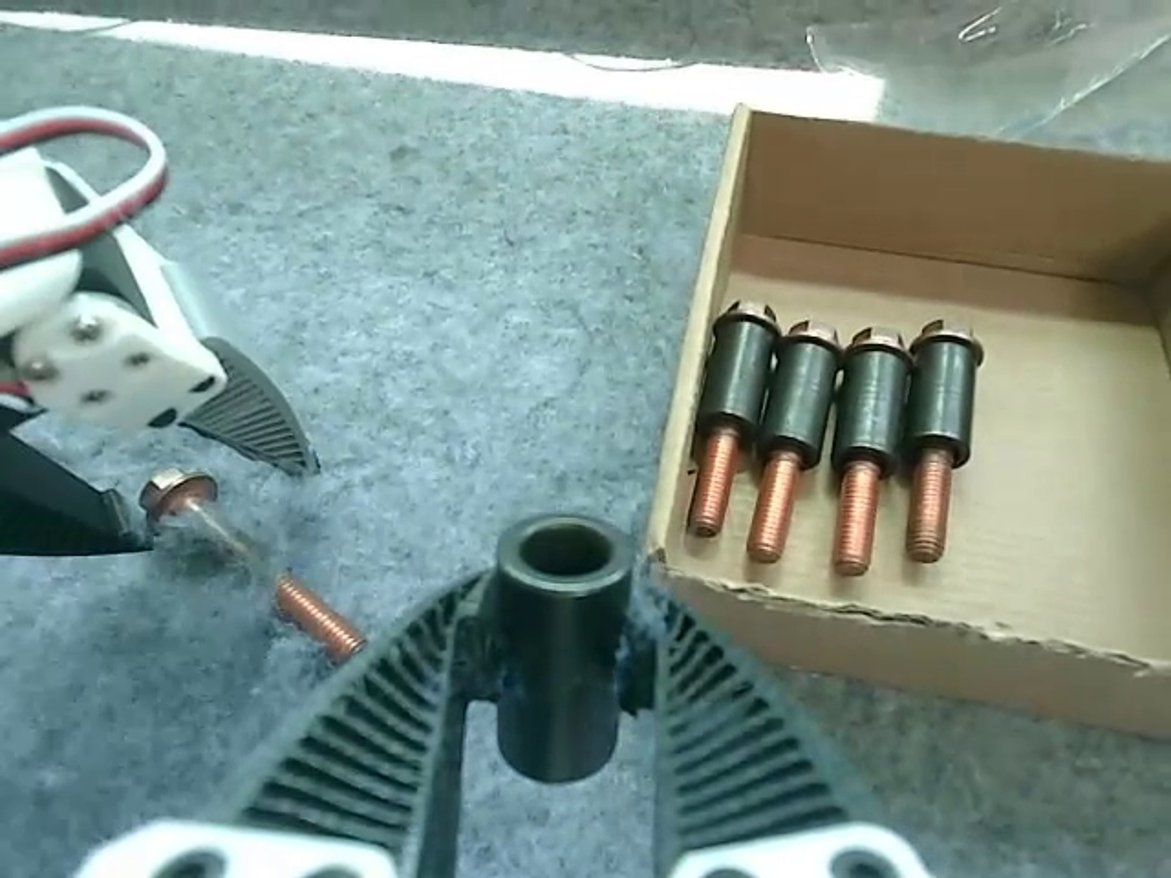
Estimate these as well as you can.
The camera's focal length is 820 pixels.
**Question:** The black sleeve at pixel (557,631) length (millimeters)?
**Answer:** 40 mm

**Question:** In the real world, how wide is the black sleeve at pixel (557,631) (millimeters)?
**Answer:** 17 mm

